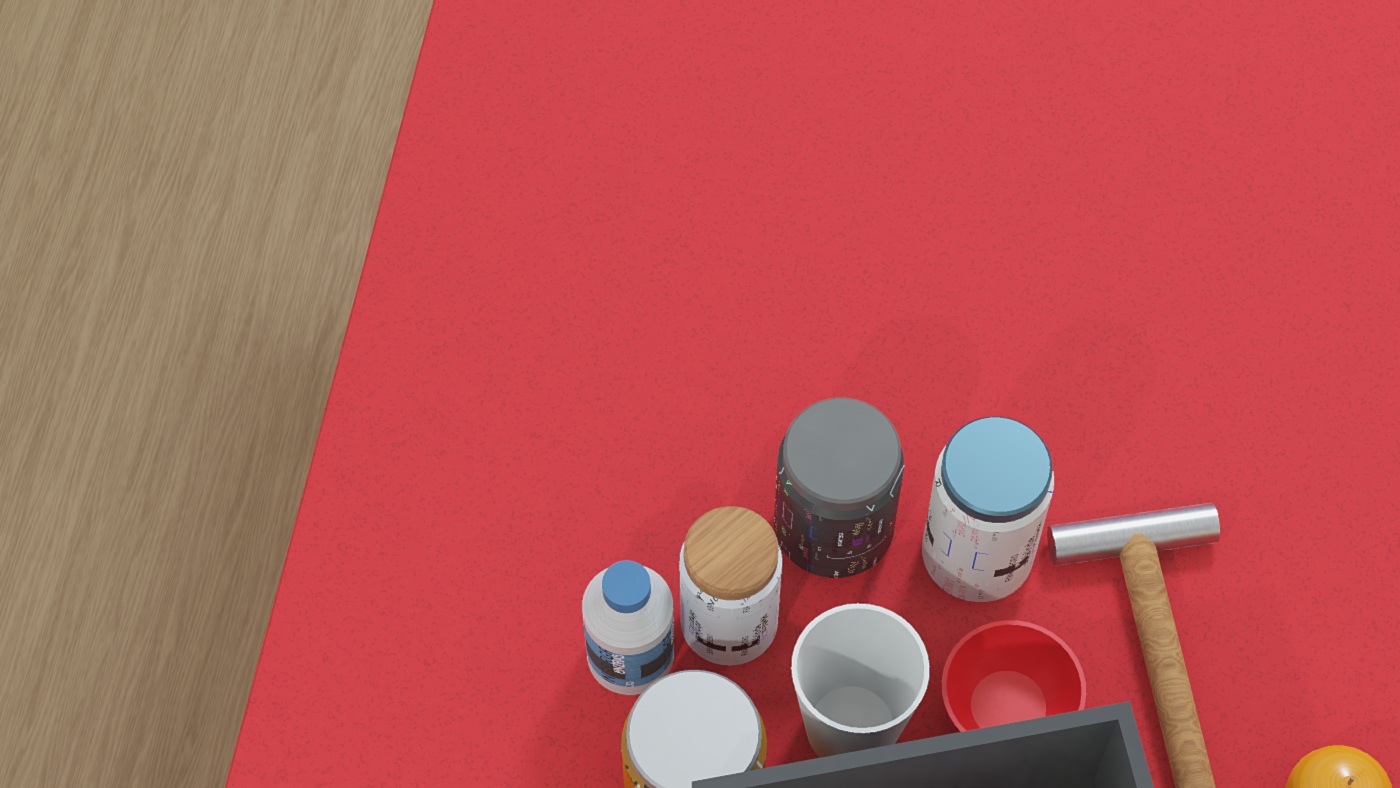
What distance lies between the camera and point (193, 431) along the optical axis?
2709 millimetres

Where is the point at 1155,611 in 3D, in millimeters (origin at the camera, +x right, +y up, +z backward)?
(295, -141, -1780)

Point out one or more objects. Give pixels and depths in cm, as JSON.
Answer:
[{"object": "jar", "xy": [987, 508], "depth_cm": 168.7}]

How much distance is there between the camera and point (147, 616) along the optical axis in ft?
8.600

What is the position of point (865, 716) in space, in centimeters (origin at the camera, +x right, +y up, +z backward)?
(10.7, -20.8, -177.0)

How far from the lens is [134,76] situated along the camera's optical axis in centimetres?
289.6

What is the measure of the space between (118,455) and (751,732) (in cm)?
120.4

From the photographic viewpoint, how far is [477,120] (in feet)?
6.488

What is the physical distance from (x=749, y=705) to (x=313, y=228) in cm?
126.9

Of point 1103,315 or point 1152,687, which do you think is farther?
point 1103,315

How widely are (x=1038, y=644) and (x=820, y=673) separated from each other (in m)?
0.145

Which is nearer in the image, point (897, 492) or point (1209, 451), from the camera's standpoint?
point (897, 492)

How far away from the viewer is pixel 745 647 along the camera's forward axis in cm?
176.0

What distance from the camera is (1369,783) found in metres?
1.692

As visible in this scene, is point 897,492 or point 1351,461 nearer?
point 897,492

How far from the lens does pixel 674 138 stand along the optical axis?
1.971 m

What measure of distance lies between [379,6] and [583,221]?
42.15 inches

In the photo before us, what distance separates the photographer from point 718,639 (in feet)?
5.726
